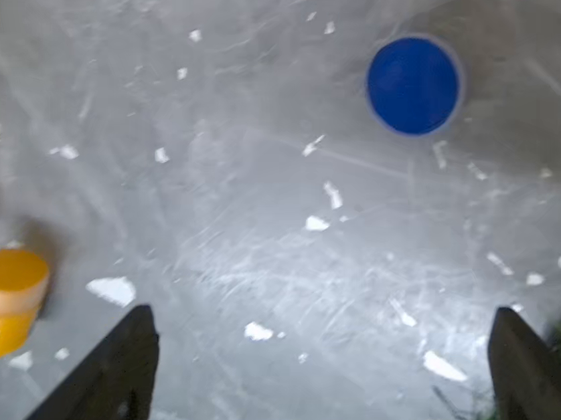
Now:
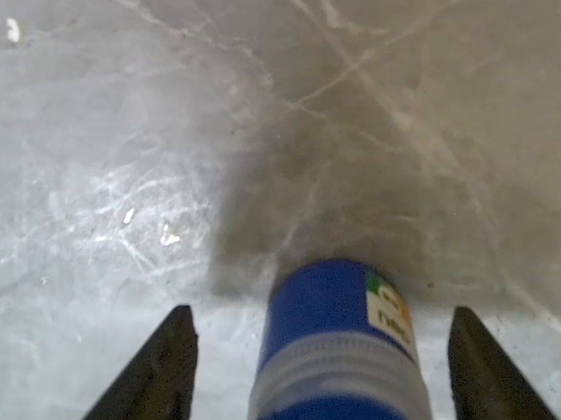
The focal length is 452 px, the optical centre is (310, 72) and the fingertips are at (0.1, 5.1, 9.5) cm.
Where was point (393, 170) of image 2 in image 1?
out of view
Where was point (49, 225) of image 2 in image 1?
[271, 20]
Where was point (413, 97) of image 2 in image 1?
out of view
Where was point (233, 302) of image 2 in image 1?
[360, 71]
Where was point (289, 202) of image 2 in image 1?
[396, 8]
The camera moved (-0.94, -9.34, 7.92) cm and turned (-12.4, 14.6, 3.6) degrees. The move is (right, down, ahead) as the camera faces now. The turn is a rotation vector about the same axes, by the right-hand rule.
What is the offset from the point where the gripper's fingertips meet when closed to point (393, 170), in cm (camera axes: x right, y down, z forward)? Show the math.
Same point in image 1: out of view, so can't triangulate
Depth ≈ 10.0 cm
Right of the camera ≈ 1.8 cm
Down from the camera ≈ 2.0 cm
From the fingertips = (right, down, depth) - fingertips = (1.8, 2.0, 10.0) - (0.1, 5.1, 9.5) = (1.7, -3.1, 0.5) cm
Would the fingertips close on that exact spot? no
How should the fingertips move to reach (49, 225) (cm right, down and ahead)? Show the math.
Same point in image 1: (271, 20)
Lens distortion: small
With the camera's turn undone = (271, 20) rotated by (12.4, -14.6, -3.6) degrees = (137, -83)
Shift in y = -83 - 225 = -308 px
Pixels from centre = -83 - 72 = -155 px
Depth = (focal length · move down - pixels from centre · move ahead) / shift = (452 · (-9.34) - (-155) · 7.92) / (-308) = (-4221.68 - (-1227.6)) / (-308) = -2994.08 / (-308) = 9.7 cm
Right of the camera ≈ -5.7 cm
Down from the camera ≈ 3.1 cm
From the fingertips = (right, down, depth) - fingertips = (-5.7, 3.1, 9.7) - (0.1, 5.1, 9.5) = (-5.8, -2.0, 0.2) cm
Would the fingertips close on that exact spot? no
